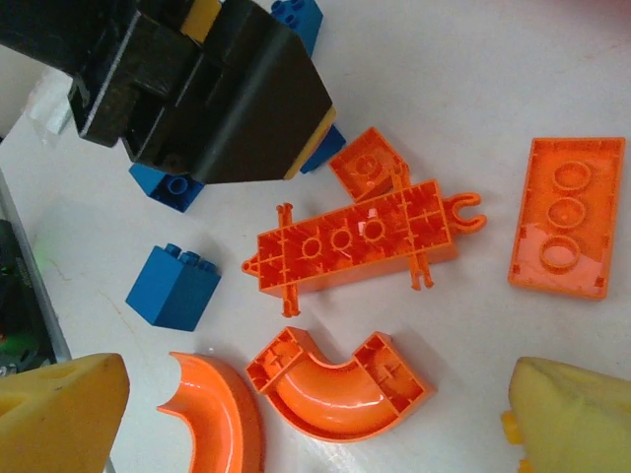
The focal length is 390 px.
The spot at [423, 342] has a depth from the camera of 17.1 cm.
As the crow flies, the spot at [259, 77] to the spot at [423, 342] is 12.7 cm.
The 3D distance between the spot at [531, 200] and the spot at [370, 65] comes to 13.3 cm.
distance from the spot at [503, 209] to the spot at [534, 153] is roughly 2.7 cm
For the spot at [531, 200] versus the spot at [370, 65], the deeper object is the spot at [370, 65].
